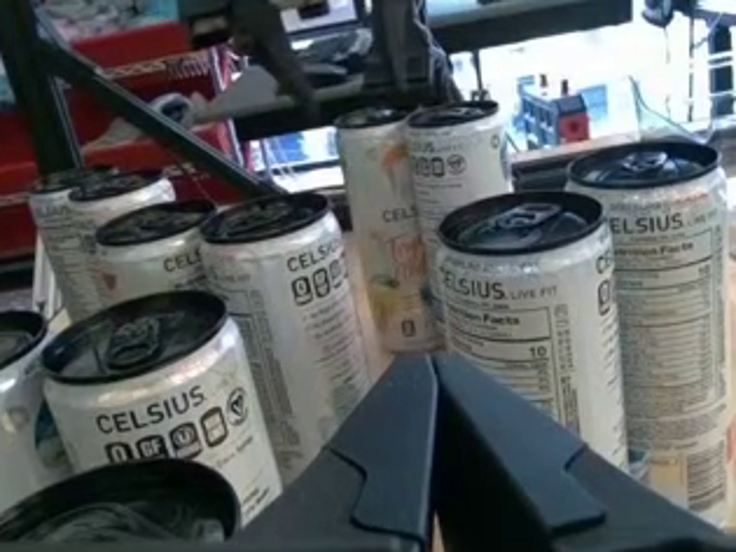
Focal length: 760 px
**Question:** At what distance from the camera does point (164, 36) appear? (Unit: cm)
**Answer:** ~337.6 cm

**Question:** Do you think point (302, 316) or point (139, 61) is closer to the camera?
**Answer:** point (302, 316)

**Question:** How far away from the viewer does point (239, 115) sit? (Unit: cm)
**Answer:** ~149.1 cm

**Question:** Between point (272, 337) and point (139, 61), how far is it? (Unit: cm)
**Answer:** ~342.0 cm

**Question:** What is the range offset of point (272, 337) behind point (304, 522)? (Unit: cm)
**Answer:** ~24.3 cm

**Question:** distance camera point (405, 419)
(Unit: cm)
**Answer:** ~8.2 cm

